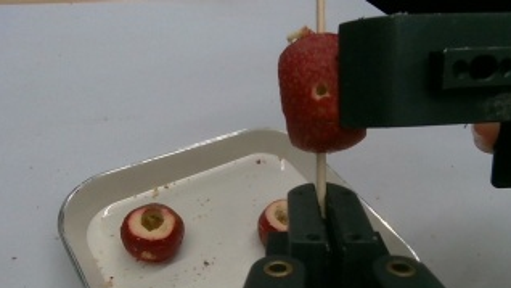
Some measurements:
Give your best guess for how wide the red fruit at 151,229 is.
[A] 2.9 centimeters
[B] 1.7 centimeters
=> A
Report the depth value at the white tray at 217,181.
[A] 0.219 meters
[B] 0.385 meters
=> A
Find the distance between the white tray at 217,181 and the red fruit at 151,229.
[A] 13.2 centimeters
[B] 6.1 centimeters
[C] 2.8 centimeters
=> B
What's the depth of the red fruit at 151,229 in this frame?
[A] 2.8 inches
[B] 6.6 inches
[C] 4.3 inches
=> B
